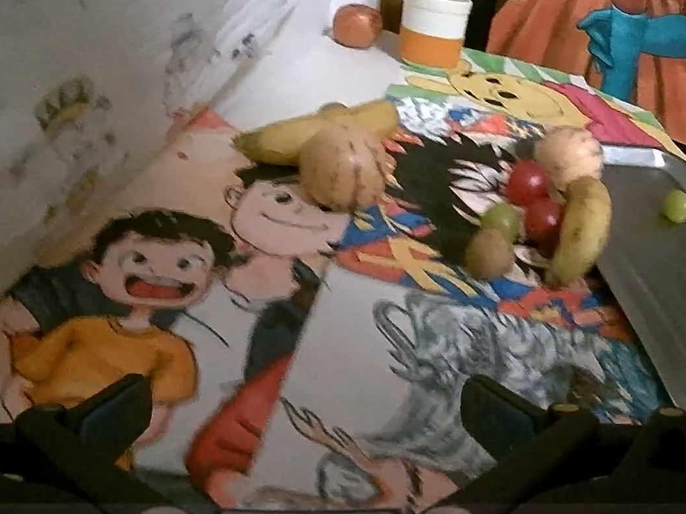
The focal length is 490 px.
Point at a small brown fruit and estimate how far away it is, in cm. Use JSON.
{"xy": [343, 166], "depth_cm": 26.5}
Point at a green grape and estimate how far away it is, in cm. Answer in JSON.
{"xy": [677, 208], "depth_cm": 30.2}
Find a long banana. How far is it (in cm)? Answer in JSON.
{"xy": [586, 213], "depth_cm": 24.4}
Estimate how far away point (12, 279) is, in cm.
18.7
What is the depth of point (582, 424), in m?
0.084
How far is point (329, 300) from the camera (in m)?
0.225
